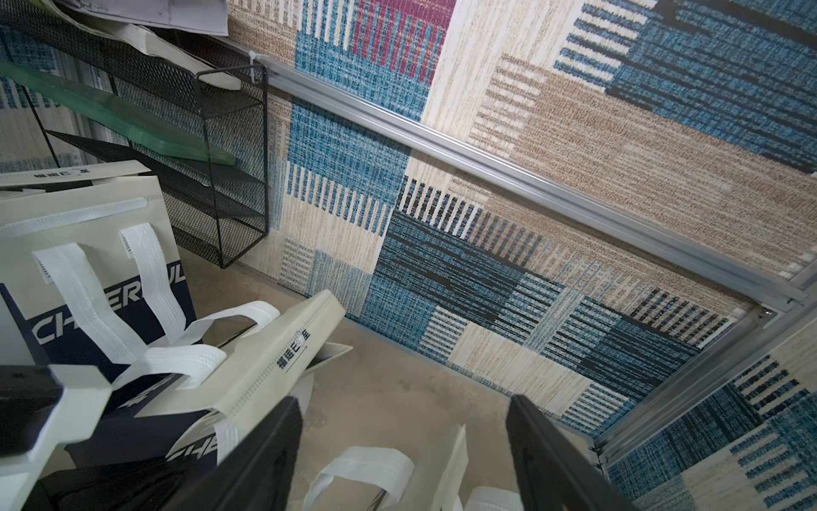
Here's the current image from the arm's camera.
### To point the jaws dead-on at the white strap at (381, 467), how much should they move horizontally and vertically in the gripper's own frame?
Shift 0.017 metres left and 0.132 metres down.

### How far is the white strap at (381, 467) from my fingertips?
0.145 metres from the fingertips.

